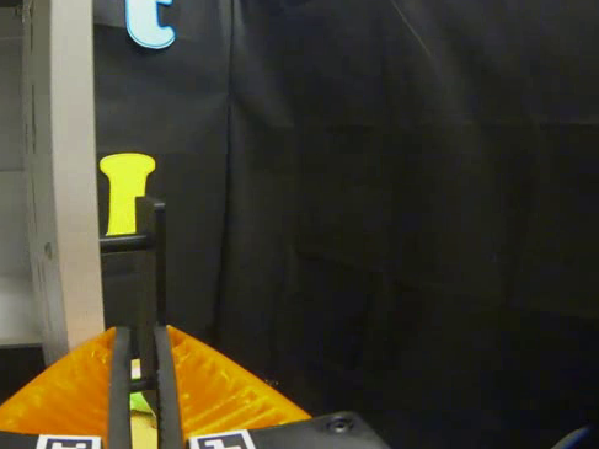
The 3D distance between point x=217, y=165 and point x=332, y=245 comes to 48.3 centimetres.
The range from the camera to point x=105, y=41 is 87.3 centimetres.
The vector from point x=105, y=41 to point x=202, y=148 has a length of 47.2 centimetres.
